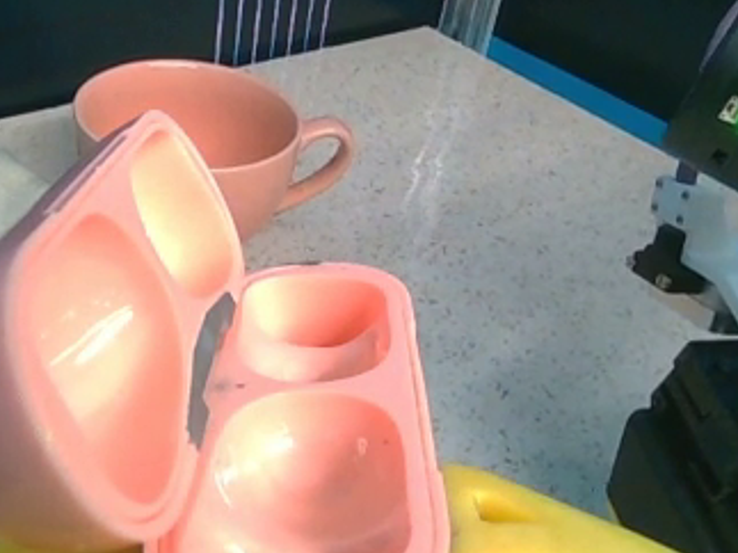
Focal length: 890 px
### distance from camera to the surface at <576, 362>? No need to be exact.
0.47 m

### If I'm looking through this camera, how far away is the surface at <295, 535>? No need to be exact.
0.07 m

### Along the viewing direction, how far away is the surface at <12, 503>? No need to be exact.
0.06 m

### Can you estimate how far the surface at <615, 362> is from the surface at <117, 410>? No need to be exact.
0.43 m

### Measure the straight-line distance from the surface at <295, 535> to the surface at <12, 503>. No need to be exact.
0.02 m

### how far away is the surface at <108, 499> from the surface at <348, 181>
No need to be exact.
0.51 m

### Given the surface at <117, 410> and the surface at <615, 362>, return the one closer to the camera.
the surface at <117, 410>

